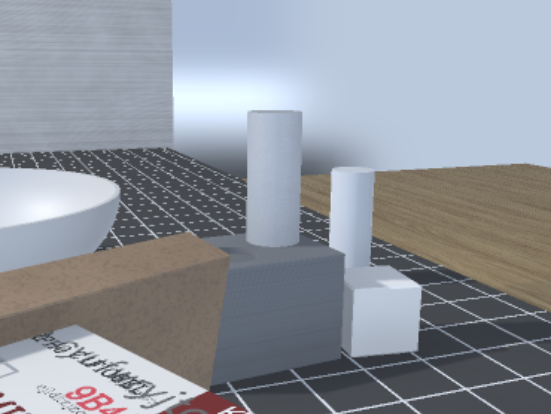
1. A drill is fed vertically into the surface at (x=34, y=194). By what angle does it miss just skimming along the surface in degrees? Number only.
24
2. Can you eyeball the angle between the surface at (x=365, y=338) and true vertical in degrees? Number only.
0
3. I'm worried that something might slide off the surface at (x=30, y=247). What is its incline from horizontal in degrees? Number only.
72
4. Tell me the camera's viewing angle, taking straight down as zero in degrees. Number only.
78
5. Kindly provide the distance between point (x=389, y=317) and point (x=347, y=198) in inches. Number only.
4.6
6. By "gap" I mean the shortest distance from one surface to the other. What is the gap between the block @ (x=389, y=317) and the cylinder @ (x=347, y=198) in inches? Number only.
2.8
